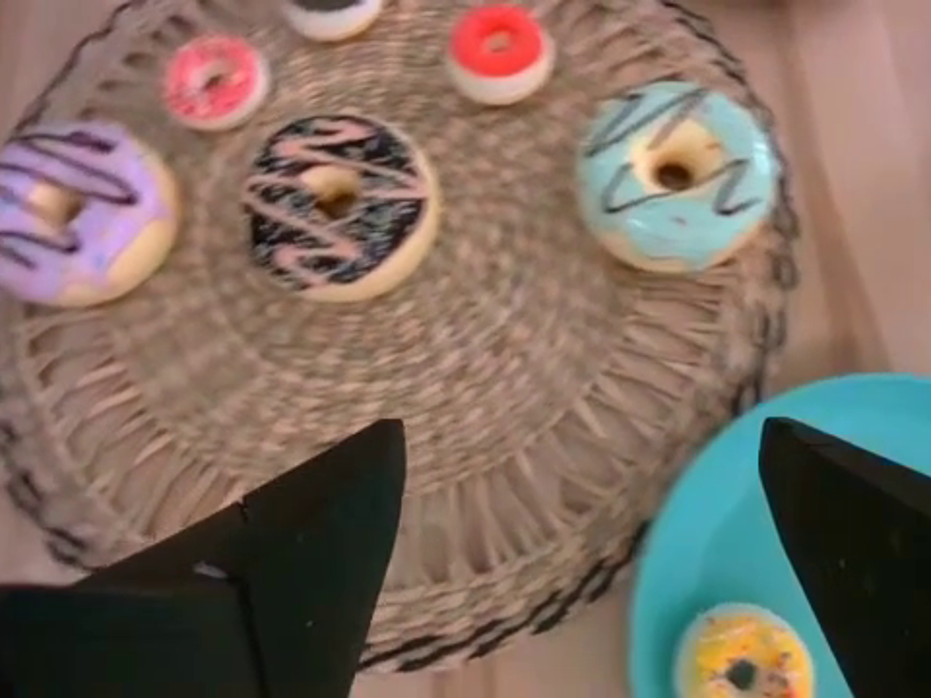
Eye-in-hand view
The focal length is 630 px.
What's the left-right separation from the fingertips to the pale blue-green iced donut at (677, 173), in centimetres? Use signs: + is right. +5.0
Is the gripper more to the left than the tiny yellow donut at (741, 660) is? yes
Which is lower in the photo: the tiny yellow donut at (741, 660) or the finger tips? the tiny yellow donut at (741, 660)
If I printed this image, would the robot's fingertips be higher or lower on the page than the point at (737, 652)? higher
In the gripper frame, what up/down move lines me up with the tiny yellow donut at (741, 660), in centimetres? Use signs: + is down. +12.5
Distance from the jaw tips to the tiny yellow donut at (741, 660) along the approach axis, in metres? 0.071
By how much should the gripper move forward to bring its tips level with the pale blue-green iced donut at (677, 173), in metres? 0.188
